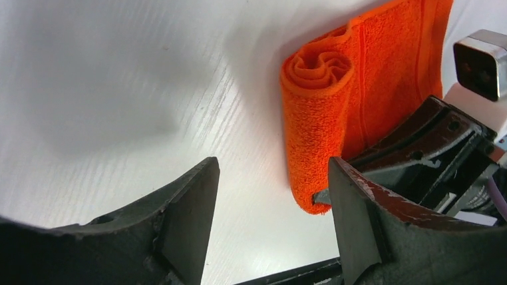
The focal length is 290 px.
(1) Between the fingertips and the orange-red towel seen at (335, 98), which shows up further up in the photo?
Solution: the orange-red towel seen at (335, 98)
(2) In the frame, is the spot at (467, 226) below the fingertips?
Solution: yes
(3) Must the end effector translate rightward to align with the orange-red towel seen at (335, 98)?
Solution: yes
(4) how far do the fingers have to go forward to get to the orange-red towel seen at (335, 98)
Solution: roughly 0.036 meters
